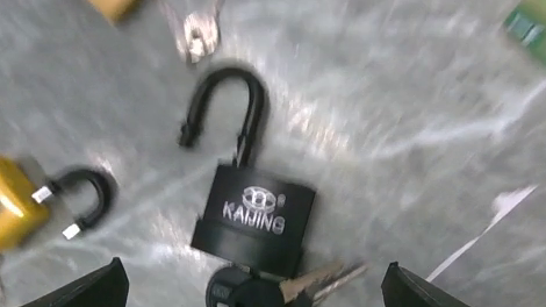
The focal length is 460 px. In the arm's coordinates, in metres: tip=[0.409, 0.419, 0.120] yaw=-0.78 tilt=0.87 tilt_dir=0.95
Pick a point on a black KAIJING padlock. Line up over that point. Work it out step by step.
Black KAIJING padlock: at (253, 221)
Where the gripper would land: (287, 253)
Error right in the image ≈ -0.017 m
Error up in the image ≈ 0.016 m
Image right, in the arm's axes = (cos(yaw), sin(yaw)) = (cos(-0.78), sin(-0.78)) = (0.711, -0.703)
Image up, in the arm's axes = (-sin(yaw), cos(yaw)) = (0.703, 0.711)
Move = error right × image right + error up × image up = -0.017 × (0.711, -0.703) + 0.016 × (0.703, 0.711) = (-0.001, 0.023) m
New position = tip + move = (0.409, 0.419) + (-0.001, 0.023) = (0.408, 0.442) m
Length of the move = √((-0.001)² + 0.023²) = 0.023 m
Lined up before the move (within 0.02 m)? 0.023 ≥ 0.02, so no
